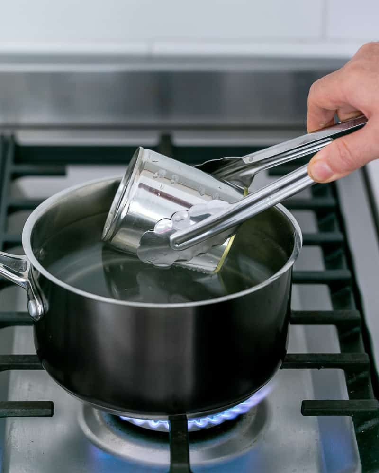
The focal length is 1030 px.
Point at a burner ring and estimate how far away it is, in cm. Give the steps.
Position in the image: (159, 448)
Opposite edges: (84, 433), (255, 438)
Size in pixels = √((255 - 84)² + (438 - 433)²) = 171 px
True size ≈ 13.1 cm
Distance from the camera = focal length · true size / size in pixels = 1030 · 13.1 / 171 = 78.9 cm
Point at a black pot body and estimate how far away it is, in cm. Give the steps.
Position in the image: (163, 349)
Opposite edges: (38, 353), (284, 345)
Size in pixels = √((284 - 38)² + (353 - 345)²) = 246 px
True size ≈ 17.3 cm
Distance from the camera = focal length · true size / size in pixels = 1030 · 17.3 / 246 = 72.4 cm
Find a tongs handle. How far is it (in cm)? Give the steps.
Position in the image: (269, 190)
Opposite edges: (178, 250), (363, 115)
Size in pixels = √((363 - 178)² + (250 - 115)²) = 229 px
True size ≈ 17.0 cm
Distance from the camera = focal length · true size / size in pixels = 1030 · 17.0 / 229 = 76.5 cm
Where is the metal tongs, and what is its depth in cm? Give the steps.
Position in the image: (226, 214)
Opposite edges: (141, 259), (363, 116)
Size in pixels = √((363 - 141)² + (259 - 116)²) = 264 px
True size ≈ 20.4 cm
Distance from the camera = focal length · true size / size in pixels = 1030 · 20.4 / 264 = 79.6 cm
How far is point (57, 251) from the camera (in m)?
0.877
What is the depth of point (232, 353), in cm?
72.9
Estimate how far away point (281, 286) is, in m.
0.745
